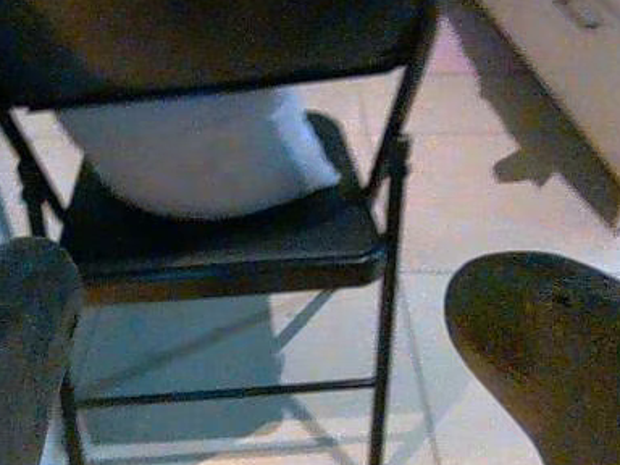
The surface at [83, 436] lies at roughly 92.7 centimetres from the camera.
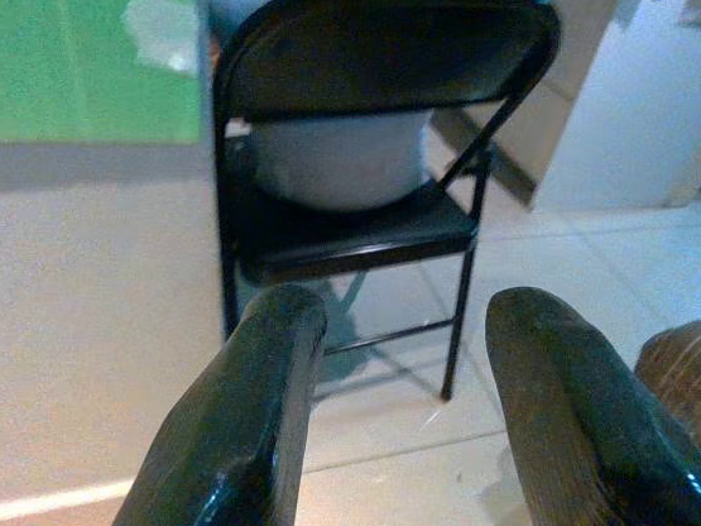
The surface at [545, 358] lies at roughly 7.6 centimetres from the camera.
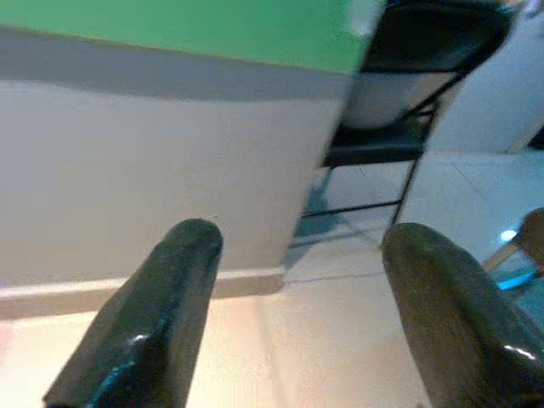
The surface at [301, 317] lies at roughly 89.2 centimetres from the camera.
